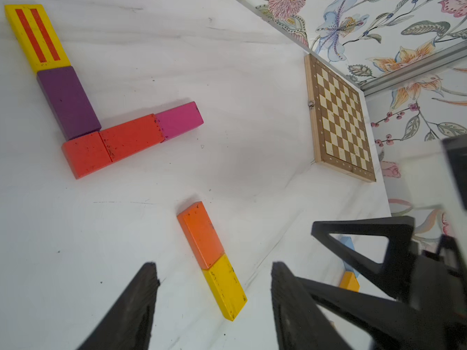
required jaw opening for the orange block located at x=193, y=218:
3.0 cm
the purple block located at x=68, y=101 / the yellow block located at x=29, y=20 distance:
7.3 cm
the orange block located at x=193, y=218 longest dimension:
6.2 cm
